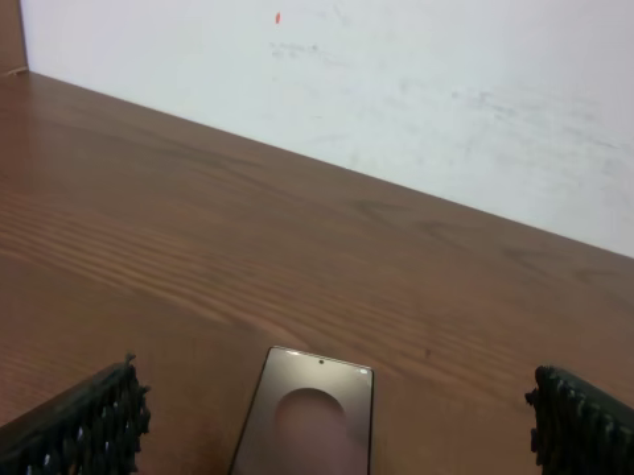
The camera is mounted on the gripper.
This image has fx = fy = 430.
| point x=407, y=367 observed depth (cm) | 33 |
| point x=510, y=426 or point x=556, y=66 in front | point x=510, y=426 |
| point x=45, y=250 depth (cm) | 35 |
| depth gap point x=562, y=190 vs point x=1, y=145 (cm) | 10 |
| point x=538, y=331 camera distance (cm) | 40 |
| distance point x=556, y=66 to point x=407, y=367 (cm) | 41 |
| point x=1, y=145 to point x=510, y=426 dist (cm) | 55 |
